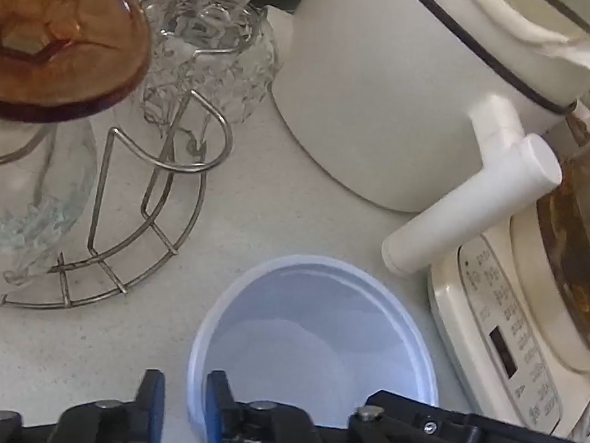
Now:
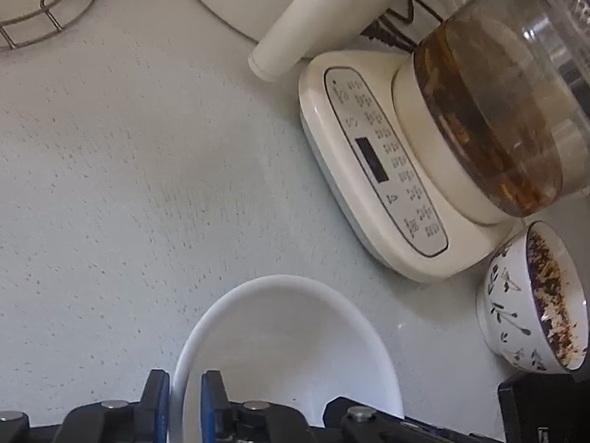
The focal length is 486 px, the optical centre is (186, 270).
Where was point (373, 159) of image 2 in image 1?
[504, 352]
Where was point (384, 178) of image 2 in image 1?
[513, 370]
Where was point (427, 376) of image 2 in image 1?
out of view
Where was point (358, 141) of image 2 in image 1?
[491, 333]
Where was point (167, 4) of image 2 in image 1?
[279, 173]
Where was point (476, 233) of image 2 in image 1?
[582, 385]
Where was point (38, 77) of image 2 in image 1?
[159, 323]
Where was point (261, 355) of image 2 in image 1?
out of view
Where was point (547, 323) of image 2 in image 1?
out of view
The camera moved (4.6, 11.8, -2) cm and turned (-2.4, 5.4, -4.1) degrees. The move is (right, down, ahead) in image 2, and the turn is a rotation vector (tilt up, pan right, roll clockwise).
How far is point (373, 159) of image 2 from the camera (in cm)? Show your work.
Same point in image 1: (504, 352)
Lens distortion: too large to triangulate
Depth by eye ≈ 27.5 cm
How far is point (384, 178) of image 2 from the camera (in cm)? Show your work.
Same point in image 1: (513, 370)
Lens distortion: too large to triangulate
Depth by eye ≈ 27.4 cm
